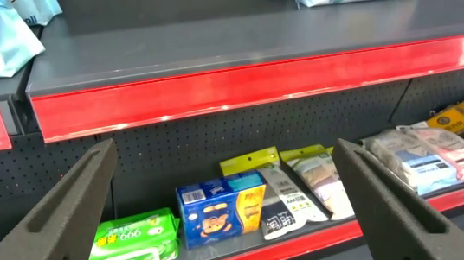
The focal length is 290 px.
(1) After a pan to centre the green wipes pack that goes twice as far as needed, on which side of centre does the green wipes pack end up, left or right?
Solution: Right.
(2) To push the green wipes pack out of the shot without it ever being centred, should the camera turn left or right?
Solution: Right.
